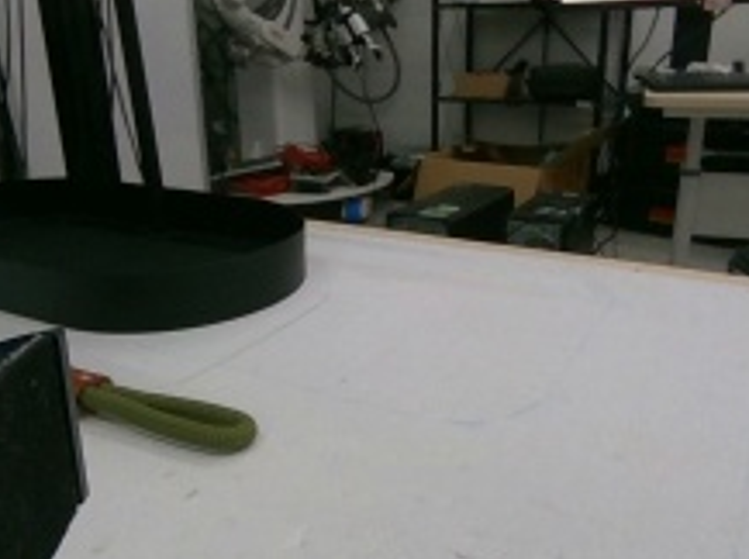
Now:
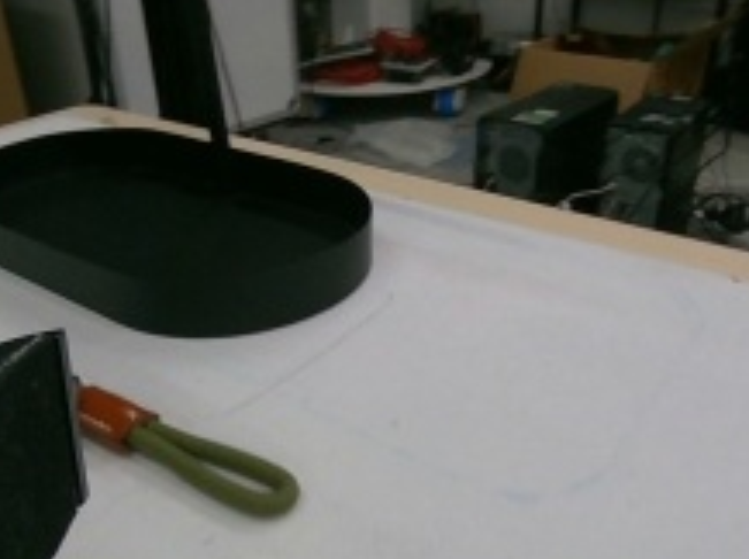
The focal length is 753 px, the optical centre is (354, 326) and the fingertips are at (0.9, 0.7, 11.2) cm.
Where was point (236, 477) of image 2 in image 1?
[194, 422]
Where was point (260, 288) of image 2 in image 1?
[205, 285]
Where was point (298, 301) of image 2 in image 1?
[241, 299]
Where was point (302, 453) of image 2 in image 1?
[256, 406]
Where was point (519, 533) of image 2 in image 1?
[471, 447]
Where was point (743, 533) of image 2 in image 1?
[672, 435]
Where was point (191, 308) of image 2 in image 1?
[138, 307]
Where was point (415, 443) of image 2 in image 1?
[364, 392]
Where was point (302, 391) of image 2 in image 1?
[250, 364]
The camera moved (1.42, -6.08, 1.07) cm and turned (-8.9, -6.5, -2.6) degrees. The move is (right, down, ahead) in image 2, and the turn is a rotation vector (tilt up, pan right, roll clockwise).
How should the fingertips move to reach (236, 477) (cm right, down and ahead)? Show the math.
Match in image 1: (194, 422)
Lens distortion: small
Corrected for the turn = (194, 422) rotated by (8.9, 6.5, 2.6) degrees = (281, 299)
Parallax in y = 299 - 477 = -178 px
Pixels from centre = 299 - 326 = -27 px
Depth = (focal length * move down - pixels from centre * move ahead) / parallax = (753 * (-6.08) - (-27) * 1.07) / (-178) = (-4578.24 - (-28.89)) / (-178) = -4549.35 / (-178) = 25.6 cm
Right of the camera = (x - centre x) * depth / focal length = (236 - 354) * 25.6 / 753 = -4.0 cm
Down from the camera = (y - centre y) * depth / focal length = (477 - 326) * 25.6 / 753 = 5.1 cm
From the fingertips = (right, down, depth) - fingertips = (-4.0, 5.1, 25.6) - (0.9, 0.7, 11.2) = (-4.9, 4.4, 14.4) cm
Between the fingers? no
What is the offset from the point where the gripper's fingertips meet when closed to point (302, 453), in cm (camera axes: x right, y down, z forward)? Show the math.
Match in image 1: (256, 406)
Lens distortion: small
Corrected for the turn = (256, 406) rotated by (8.9, 6.5, 2.6) degrees = (341, 286)
Parallax in y = 286 - 453 = -167 px
Pixels from centre = 286 - 326 = -40 px
Depth = (focal length * move down - pixels from centre * move ahead) / parallax = (753 * (-6.08) - (-40) * 1.07) / (-167) = (-4578.24 - (-42.8)) / (-167) = -4535.44 / (-167) = 27.2 cm
Right of the camera = (x - centre x) * depth / focal length = (302 - 354) * 27.2 / 753 = -1.9 cm
Down from the camera = (y - centre y) * depth / focal length = (453 - 326) * 27.2 / 753 = 4.6 cm
From the fingertips = (right, down, depth) - fingertips = (-1.9, 4.6, 27.2) - (0.9, 0.7, 11.2) = (-2.8, 3.9, 16.0) cm
Between the fingers? no
